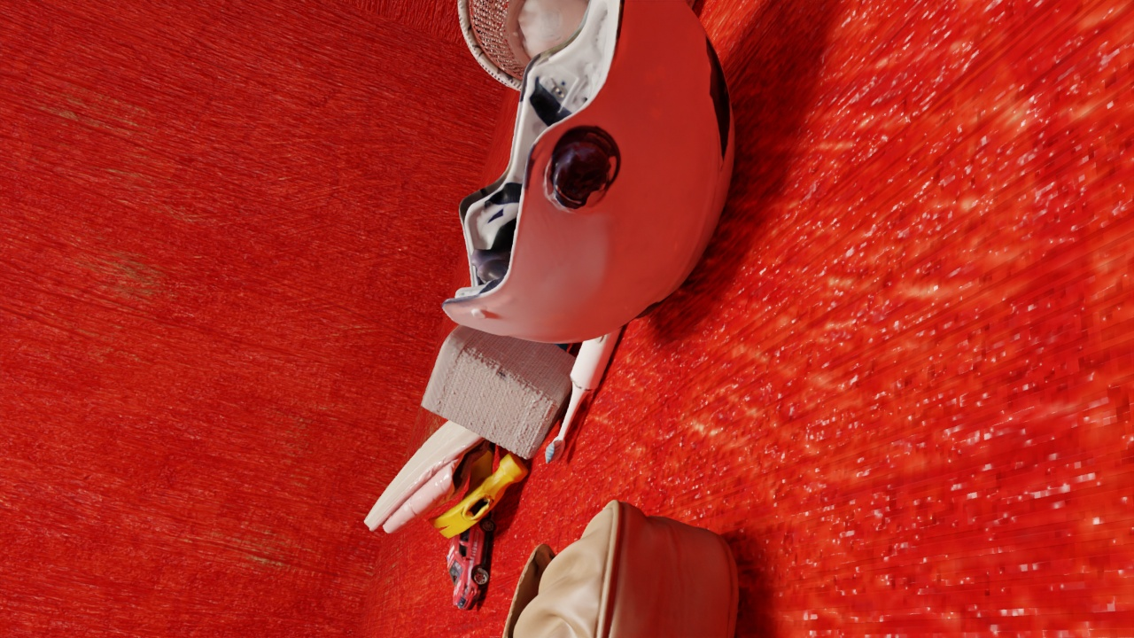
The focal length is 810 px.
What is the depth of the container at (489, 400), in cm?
75.0
